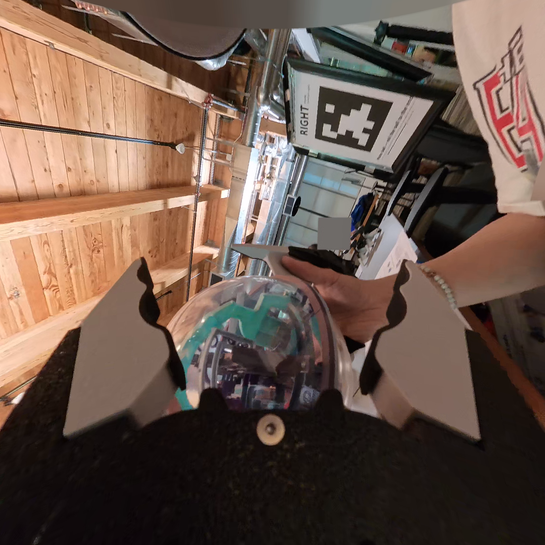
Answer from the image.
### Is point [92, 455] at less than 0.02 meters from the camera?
No

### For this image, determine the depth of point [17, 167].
1.78 meters

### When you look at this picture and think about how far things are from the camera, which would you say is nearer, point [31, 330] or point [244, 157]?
Point [31, 330]

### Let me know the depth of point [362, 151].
0.60 meters

